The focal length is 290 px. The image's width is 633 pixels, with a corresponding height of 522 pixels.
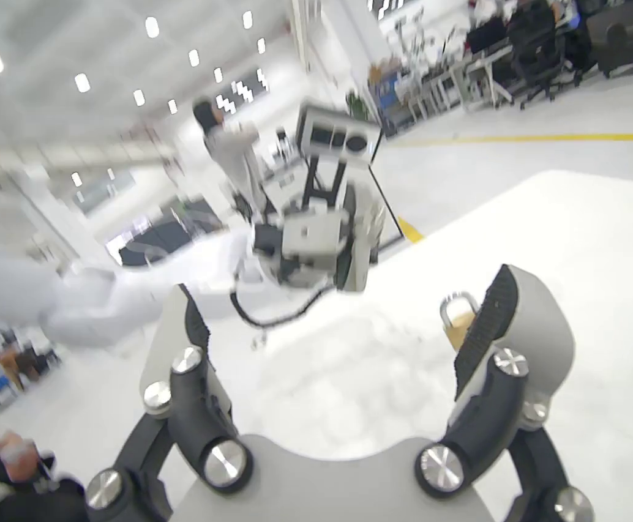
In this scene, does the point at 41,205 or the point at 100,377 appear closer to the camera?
the point at 100,377

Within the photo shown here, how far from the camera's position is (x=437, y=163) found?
3.476m

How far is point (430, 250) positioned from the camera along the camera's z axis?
0.500 metres

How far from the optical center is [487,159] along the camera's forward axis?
8.886ft

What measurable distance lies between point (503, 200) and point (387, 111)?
19.155 feet

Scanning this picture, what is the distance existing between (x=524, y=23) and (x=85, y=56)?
18.663 feet

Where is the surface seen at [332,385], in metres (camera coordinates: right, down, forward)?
(0.022, 0.154, 0.362)

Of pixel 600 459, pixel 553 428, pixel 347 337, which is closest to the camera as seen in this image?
pixel 600 459

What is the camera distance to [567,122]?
2.417m

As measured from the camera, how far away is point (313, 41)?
18.927ft

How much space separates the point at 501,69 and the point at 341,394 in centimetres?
516.8

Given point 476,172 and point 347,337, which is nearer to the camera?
point 347,337

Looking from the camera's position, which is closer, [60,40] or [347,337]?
[347,337]

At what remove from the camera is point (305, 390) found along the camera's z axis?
38.3 centimetres

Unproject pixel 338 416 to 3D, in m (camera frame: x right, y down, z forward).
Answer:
(0.026, 0.169, 0.315)

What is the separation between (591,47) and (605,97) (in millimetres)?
1184

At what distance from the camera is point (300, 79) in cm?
601.8

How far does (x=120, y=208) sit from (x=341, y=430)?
7009 mm

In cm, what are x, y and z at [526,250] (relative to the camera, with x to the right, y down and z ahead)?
(27.0, -1.4, 36.3)

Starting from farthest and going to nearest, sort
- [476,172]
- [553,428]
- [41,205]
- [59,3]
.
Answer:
[41,205], [59,3], [476,172], [553,428]

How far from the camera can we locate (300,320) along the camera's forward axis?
0.556 meters

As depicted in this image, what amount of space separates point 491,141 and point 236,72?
5.206 meters

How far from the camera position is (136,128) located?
6142 millimetres
